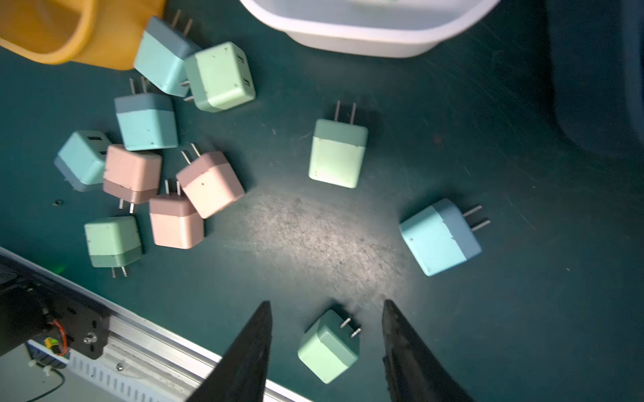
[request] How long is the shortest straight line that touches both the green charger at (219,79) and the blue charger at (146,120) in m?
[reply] 0.03
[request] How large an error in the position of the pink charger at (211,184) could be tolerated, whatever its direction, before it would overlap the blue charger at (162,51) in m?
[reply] 0.05
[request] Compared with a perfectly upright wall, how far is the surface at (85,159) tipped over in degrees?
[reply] 86
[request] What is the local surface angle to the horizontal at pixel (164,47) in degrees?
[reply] 3
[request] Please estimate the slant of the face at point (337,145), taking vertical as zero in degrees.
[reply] 88
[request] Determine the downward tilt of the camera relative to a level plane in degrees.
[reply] 75
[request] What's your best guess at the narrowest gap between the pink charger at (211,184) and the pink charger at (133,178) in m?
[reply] 0.04
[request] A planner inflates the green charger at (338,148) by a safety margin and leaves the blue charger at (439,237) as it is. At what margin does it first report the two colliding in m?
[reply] 0.05
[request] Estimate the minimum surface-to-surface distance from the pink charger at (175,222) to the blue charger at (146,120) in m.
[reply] 0.03
